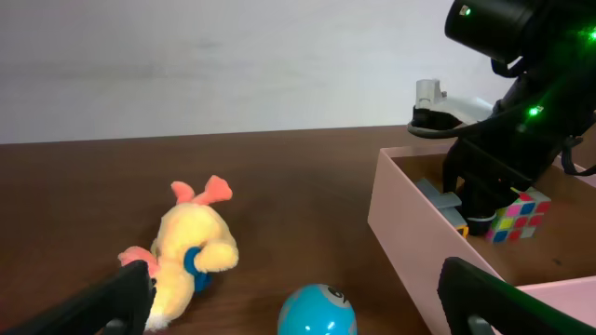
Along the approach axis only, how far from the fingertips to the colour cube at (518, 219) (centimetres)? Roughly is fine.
approx. 21 centimetres

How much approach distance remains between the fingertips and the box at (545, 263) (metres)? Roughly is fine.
approx. 0.18 metres

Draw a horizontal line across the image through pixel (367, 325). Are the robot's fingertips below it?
no

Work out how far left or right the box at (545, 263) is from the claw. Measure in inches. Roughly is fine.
11 inches right

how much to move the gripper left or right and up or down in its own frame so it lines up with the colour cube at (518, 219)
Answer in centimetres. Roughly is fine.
25 centimetres right; 13 centimetres down

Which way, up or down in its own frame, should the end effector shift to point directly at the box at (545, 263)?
down

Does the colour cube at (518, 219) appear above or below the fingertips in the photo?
above

